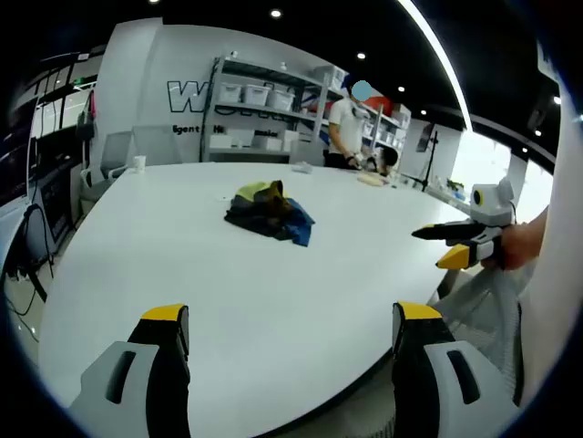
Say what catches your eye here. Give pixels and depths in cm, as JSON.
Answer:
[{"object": "crumpled garment", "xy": [269, 213], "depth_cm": 47.1}, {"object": "white cup", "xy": [138, 162], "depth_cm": 67.8}, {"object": "white table", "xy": [209, 283], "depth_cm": 28.1}, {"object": "person", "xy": [346, 129], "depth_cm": 161.2}]

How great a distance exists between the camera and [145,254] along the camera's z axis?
28.9 centimetres

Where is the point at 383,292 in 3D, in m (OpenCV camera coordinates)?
(0.169, 0.141, 0.327)

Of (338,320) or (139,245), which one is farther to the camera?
(139,245)

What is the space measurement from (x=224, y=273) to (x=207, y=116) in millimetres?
2629

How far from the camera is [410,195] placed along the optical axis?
1295 millimetres

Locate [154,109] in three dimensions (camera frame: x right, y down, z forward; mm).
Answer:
(-1819, -1407, 1703)

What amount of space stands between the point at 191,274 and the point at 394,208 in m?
0.901

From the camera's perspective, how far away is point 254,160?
2.775m

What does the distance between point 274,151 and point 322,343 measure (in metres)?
2.469

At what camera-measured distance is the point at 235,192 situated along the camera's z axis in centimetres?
67.1

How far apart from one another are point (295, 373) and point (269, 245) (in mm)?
277

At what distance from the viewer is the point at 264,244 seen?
41.5cm

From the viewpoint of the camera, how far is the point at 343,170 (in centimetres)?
164.8

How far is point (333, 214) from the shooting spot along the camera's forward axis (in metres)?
0.640

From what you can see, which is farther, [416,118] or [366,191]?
[416,118]

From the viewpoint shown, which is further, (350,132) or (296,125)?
(296,125)

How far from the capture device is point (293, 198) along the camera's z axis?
0.717 m
